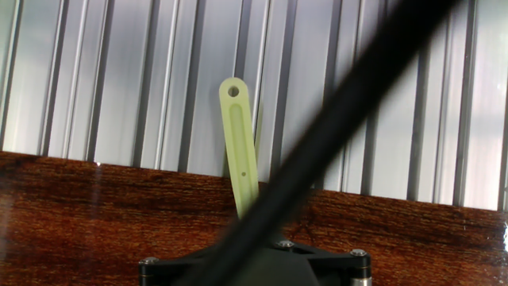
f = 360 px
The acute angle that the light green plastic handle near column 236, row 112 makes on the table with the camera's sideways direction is 83°.
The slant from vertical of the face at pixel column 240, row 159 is 76°.
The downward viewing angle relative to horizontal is 86°.
